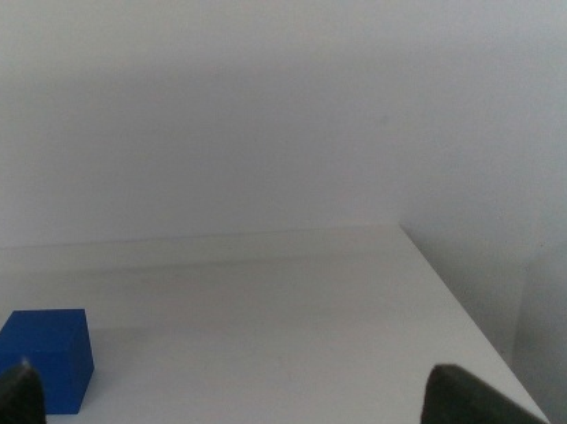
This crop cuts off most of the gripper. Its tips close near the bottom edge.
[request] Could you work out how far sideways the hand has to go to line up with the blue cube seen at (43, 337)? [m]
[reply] 0.109 m to the left to line up with the blue cube seen at (43, 337).
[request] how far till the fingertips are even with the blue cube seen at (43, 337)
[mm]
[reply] Around 255 mm forward.
